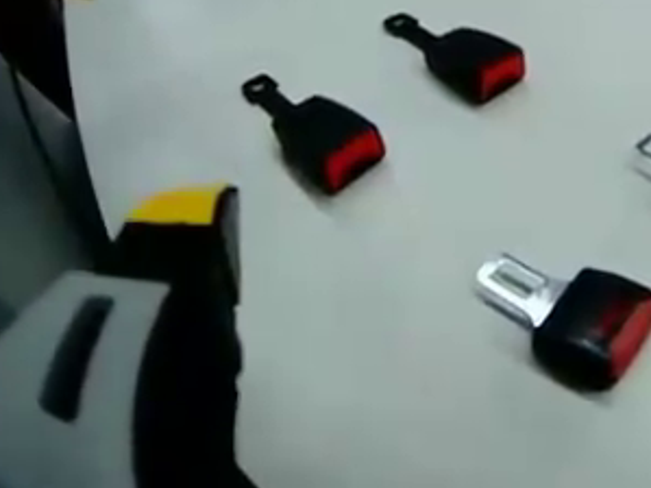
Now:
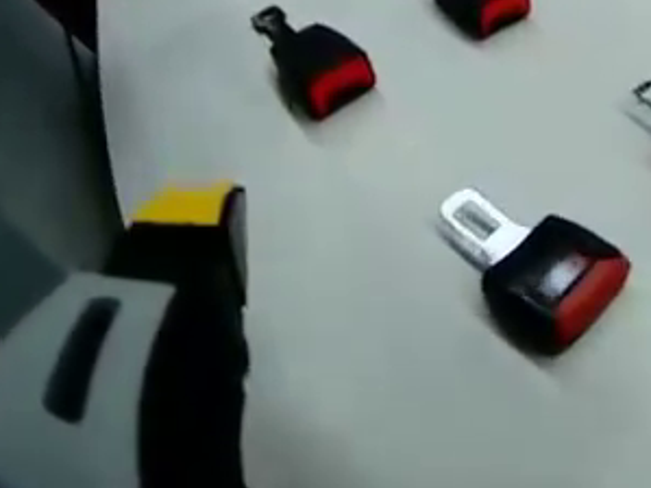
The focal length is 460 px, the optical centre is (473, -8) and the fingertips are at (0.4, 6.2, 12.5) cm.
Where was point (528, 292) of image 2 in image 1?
[586, 339]
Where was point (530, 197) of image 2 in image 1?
[556, 254]
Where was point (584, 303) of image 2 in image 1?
[630, 342]
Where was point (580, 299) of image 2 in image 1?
[627, 339]
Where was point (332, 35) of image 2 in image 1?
[335, 108]
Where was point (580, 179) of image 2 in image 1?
[598, 233]
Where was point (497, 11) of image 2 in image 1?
[495, 78]
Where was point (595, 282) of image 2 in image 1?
[638, 322]
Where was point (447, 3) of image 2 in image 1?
[442, 69]
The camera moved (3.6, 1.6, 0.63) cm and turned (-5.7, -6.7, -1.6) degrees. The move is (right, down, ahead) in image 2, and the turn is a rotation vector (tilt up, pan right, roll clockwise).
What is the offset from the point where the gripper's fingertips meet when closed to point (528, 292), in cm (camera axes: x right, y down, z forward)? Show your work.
Same point in image 1: (586, 339)
Lens distortion: too large to triangulate
Estimated depth ≈ 14.3 cm
Right of the camera ≈ 2.1 cm
Down from the camera ≈ 11.1 cm
Offset = (right, down, depth) − fingertips = (2.1, 11.1, 14.3) − (0.4, 6.2, 12.5) = (1.7, 4.9, 1.8) cm
Would closing now pinch that exact spot? no
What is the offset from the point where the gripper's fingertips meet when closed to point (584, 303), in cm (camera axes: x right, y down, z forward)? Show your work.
Same point in image 1: (630, 342)
Lens distortion: too large to triangulate
Estimated depth ≈ 13.8 cm
Right of the camera ≈ 4.1 cm
Down from the camera ≈ 11.5 cm
Offset = (right, down, depth) − fingertips = (4.1, 11.5, 13.8) − (0.4, 6.2, 12.5) = (3.7, 5.3, 1.3) cm
Would closing now pinch that exact spot? no
